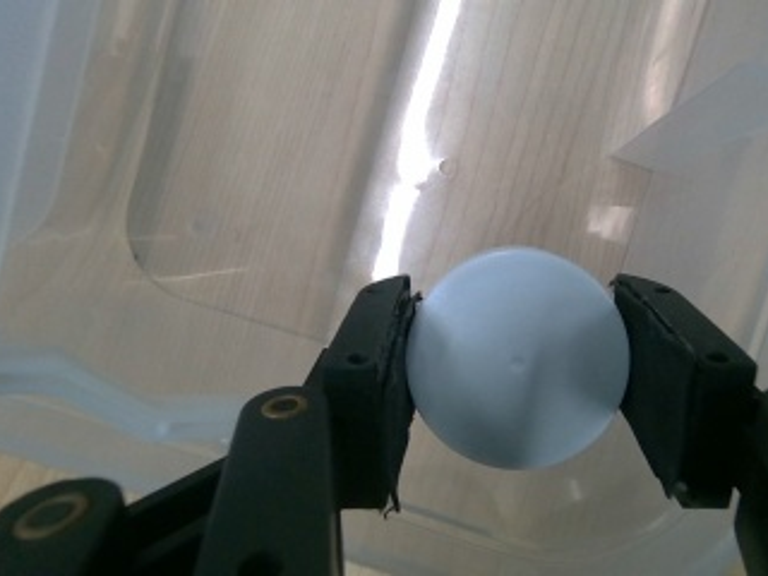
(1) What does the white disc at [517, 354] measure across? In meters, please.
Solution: 0.036 meters.
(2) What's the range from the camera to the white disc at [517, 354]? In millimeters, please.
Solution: 84 millimeters.
